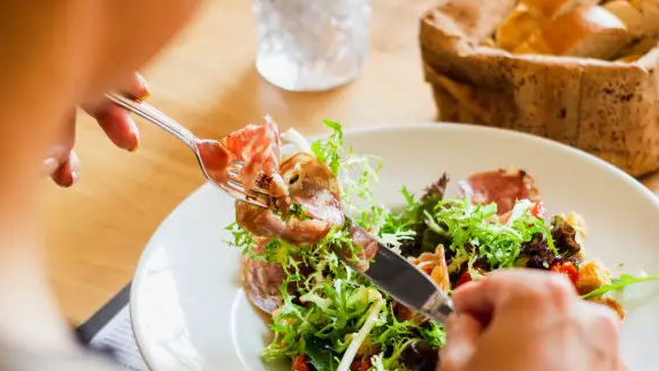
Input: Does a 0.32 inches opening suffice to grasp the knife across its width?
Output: nope
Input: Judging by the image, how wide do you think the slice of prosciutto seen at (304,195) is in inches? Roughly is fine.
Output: 2 inches
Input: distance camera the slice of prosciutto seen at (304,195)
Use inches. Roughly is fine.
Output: 29 inches
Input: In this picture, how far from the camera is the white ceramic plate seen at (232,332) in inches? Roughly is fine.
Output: 30 inches
